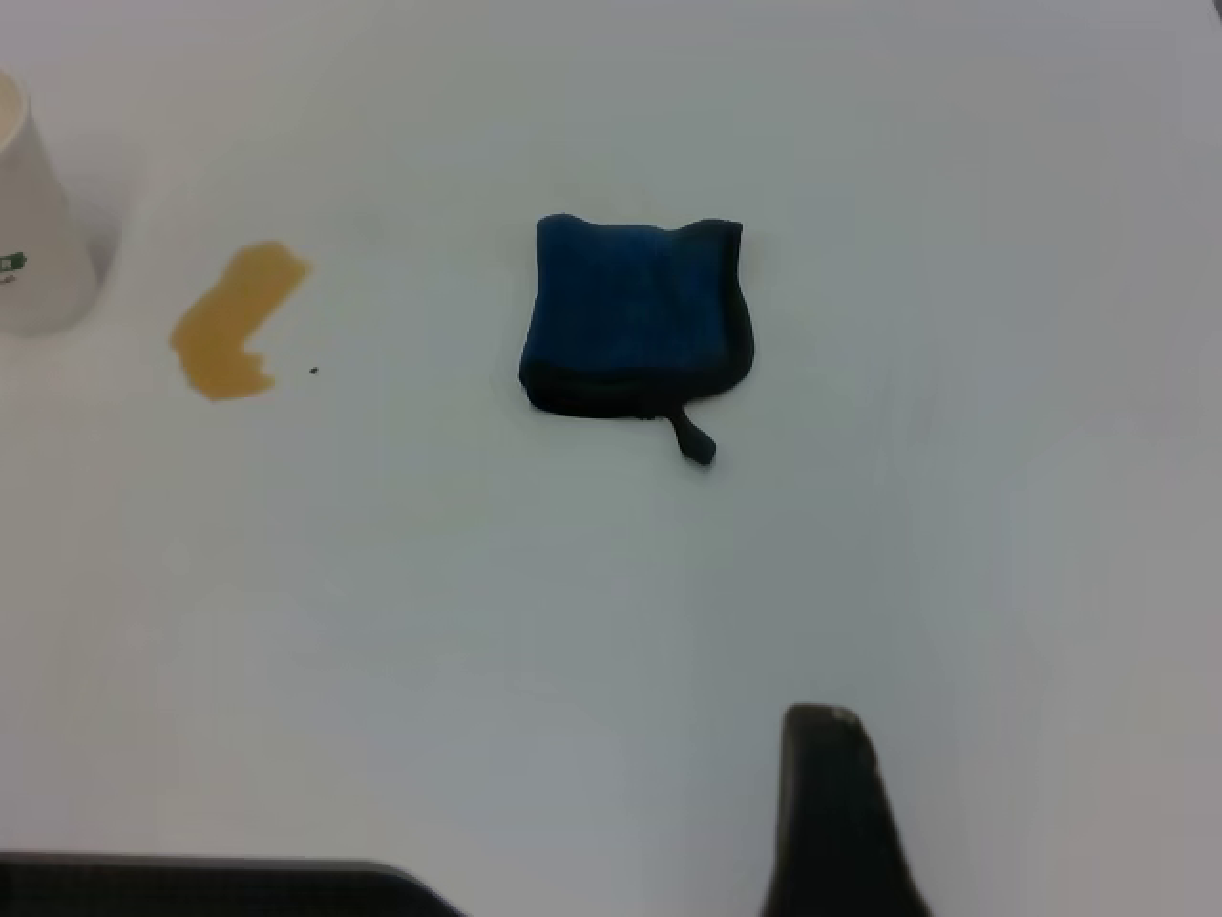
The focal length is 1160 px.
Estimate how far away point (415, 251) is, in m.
0.64
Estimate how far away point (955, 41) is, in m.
0.72
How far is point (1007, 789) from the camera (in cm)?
46.4
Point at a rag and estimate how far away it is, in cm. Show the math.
Pixel: (634, 316)
Endpoints: (531, 320), (752, 347)
Apparent size = √((752 − 531)² + (347 − 320)²) = 223 px
True size ≈ 11.3 cm
Depth = focal length × true size / apparent size = 1160 × 11.3 / 223 = 58.8 cm
